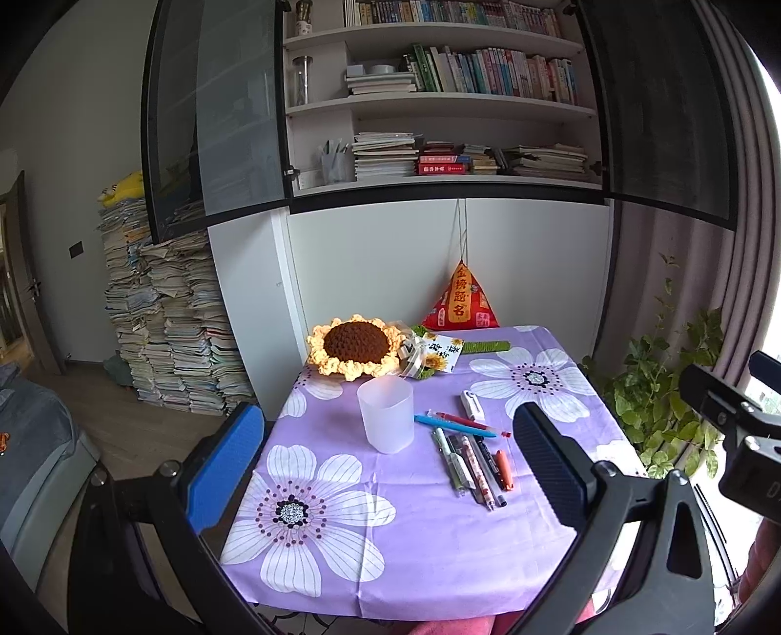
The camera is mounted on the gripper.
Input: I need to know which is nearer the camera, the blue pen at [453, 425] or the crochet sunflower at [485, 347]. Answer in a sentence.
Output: Weighing the blue pen at [453, 425] against the crochet sunflower at [485, 347] for camera distance, the nearer is the blue pen.
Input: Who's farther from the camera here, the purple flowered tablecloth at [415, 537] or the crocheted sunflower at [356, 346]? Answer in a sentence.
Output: Comparing how far the purple flowered tablecloth at [415, 537] and the crocheted sunflower at [356, 346] are from the camera, the farther is the crocheted sunflower.
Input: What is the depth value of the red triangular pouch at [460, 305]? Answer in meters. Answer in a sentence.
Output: Looking through the camera, the red triangular pouch at [460, 305] is about 0.781 m away.
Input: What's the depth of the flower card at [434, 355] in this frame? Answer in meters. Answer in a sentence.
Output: Looking through the camera, the flower card at [434, 355] is about 0.596 m away.
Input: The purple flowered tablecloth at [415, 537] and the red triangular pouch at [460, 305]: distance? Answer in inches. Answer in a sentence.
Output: The 3D distance between the purple flowered tablecloth at [415, 537] and the red triangular pouch at [460, 305] comes to 23.5 in.
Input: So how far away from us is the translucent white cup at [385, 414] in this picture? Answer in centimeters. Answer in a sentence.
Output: Relative to the camera, the translucent white cup at [385, 414] sits at a depth of 38.2 cm.
